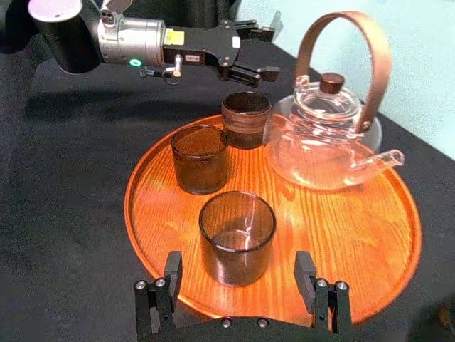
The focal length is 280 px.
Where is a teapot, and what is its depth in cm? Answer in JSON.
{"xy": [316, 126], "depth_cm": 31.5}
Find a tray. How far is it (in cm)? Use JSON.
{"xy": [359, 231], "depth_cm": 30.1}
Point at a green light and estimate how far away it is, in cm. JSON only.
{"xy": [135, 62], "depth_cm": 36.2}
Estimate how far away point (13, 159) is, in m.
0.40
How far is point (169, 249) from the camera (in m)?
0.28
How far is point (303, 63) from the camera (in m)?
0.36
